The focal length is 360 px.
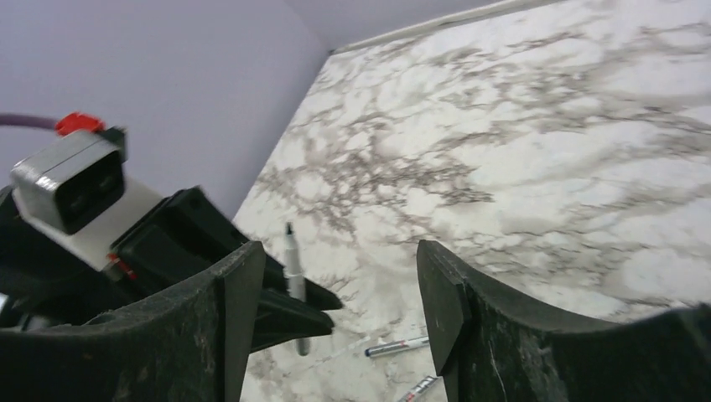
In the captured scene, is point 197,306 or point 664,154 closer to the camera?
point 197,306

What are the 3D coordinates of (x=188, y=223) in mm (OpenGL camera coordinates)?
(-104, -12, -222)

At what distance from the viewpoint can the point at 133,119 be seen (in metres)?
0.665

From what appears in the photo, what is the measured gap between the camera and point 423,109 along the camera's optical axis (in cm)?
57.8

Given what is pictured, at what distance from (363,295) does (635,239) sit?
0.971ft

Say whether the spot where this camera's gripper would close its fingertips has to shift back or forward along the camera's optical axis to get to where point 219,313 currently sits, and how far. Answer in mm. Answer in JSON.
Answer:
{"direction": "back", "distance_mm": 50}

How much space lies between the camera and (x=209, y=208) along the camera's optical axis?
0.764 feet

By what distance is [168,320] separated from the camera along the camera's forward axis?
0.073 meters

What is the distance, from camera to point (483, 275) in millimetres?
103

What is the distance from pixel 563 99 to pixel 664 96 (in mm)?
95

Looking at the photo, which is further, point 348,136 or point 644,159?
point 348,136

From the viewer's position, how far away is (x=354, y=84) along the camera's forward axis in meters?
0.751

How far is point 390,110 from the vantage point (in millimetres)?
631

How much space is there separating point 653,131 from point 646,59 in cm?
9.9

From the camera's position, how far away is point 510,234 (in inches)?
15.31

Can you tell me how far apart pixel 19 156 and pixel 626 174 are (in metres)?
0.821

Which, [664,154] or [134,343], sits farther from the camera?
[664,154]

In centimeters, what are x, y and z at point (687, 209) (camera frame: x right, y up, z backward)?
(27.9, -0.5, -30.4)

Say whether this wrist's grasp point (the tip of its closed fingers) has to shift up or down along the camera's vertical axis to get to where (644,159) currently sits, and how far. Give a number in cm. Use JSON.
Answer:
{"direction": "up", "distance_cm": 6.0}

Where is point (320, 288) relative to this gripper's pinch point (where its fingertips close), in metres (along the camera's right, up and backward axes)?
(-0.016, -0.034, -0.076)

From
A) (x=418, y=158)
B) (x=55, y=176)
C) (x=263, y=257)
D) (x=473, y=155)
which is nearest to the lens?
(x=263, y=257)

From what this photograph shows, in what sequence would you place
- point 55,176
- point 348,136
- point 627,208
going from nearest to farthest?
point 55,176 < point 627,208 < point 348,136

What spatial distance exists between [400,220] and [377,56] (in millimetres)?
415

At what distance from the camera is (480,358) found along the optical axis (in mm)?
78

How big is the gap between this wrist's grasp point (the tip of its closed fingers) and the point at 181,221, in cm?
12.5

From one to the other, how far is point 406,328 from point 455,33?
0.499 metres

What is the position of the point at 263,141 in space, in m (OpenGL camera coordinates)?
(-0.221, 0.146, -0.851)
